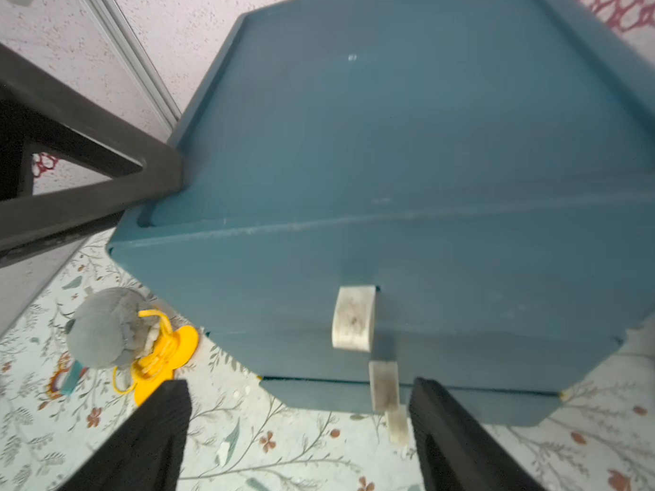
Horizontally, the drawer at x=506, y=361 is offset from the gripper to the right.
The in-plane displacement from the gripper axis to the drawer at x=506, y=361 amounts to 0.096 m to the right and 0.035 m down.
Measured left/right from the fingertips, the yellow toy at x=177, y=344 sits 0.135 m to the left.
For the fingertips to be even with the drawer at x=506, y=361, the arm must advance 0.043 m.
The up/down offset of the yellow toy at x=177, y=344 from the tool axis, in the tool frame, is 0.183 m down.
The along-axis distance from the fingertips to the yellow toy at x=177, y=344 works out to 0.192 m.
